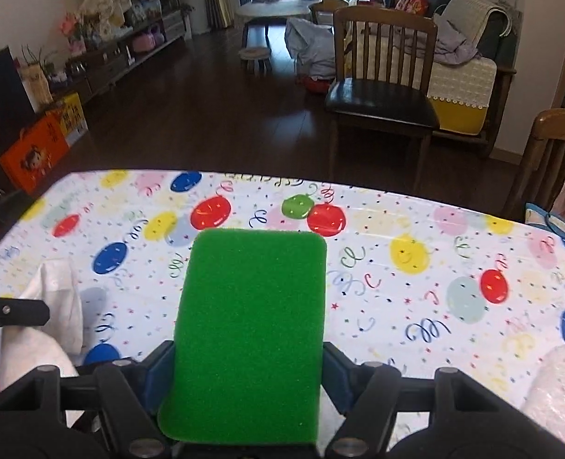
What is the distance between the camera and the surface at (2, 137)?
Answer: Somewhere near 149.8 cm.
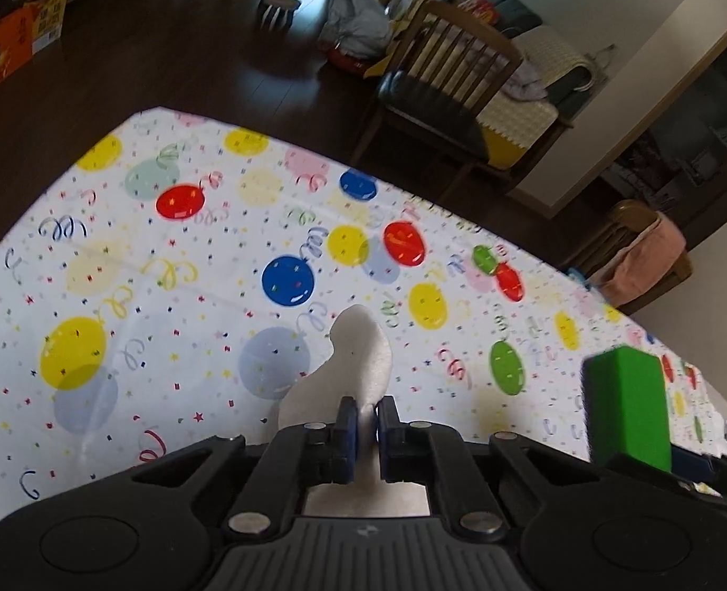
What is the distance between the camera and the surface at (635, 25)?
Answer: Somewhere near 120.2 cm.
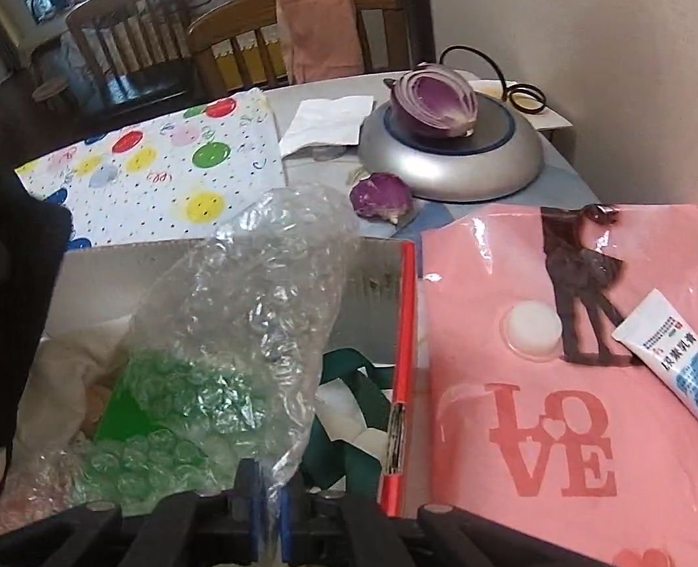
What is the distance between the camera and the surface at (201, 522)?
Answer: Somewhere near 8.9 cm.
